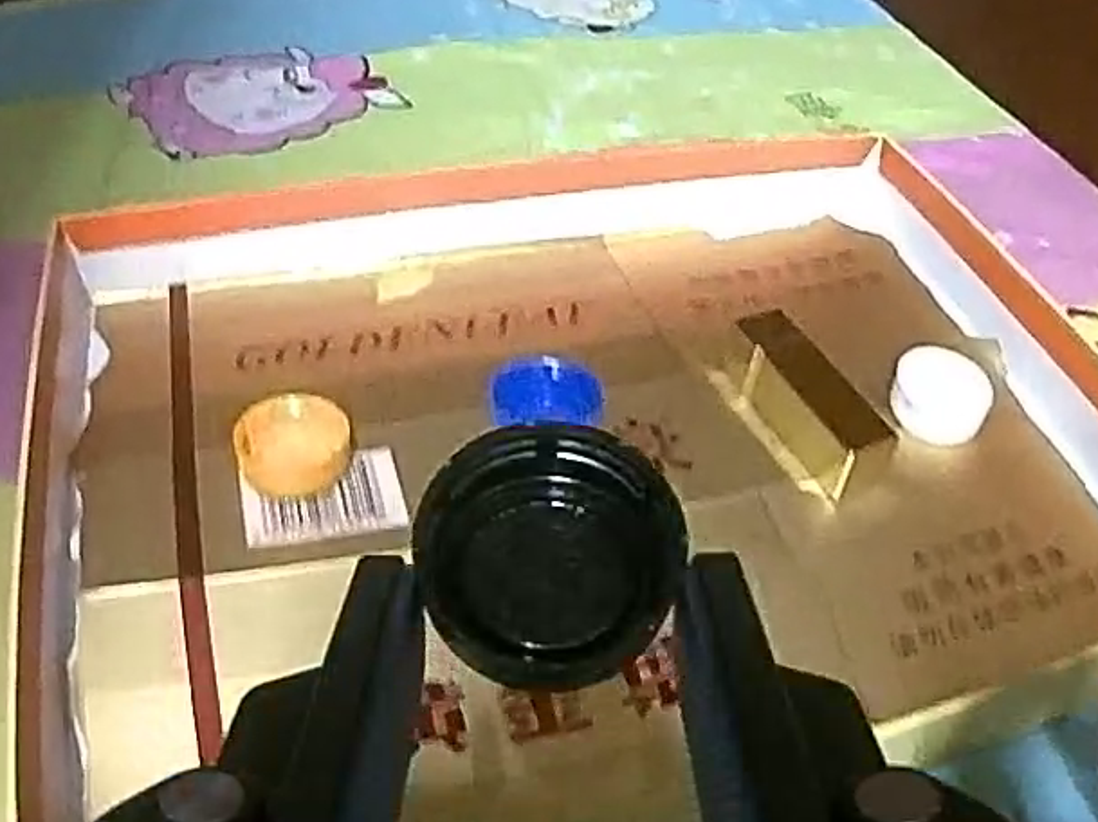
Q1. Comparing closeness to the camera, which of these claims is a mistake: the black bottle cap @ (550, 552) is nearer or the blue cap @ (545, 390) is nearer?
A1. the blue cap is nearer

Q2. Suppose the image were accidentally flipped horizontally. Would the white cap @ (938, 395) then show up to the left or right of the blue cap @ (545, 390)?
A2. left

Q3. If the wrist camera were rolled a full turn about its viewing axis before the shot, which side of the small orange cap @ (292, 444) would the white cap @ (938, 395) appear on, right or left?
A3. right

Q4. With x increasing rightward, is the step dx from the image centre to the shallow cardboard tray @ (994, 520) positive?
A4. yes

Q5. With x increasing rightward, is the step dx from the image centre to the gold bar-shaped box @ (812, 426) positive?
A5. yes

